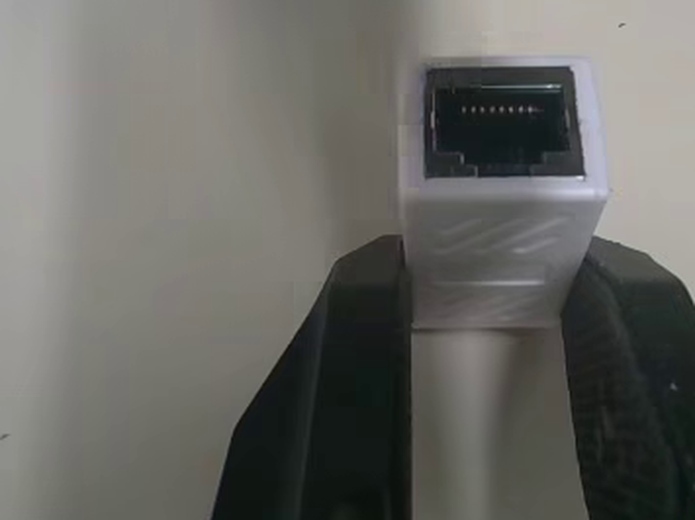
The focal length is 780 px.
**Please report the distance between the lens and the white coupler at column 502, row 190.**
7.5 cm

**What's nearer the camera in this picture, pixel column 12, row 345 or pixel column 486, row 188?**
pixel column 486, row 188

**How distant is the white coupler at column 502, row 190 from pixel column 417, row 298?**
2.3 cm

**Which of these two is further from the camera: pixel column 617, row 462, pixel column 28, row 403?**
pixel column 28, row 403

**What's the length of the vector from pixel column 486, row 188 to pixel column 617, row 462?**
2.9 cm

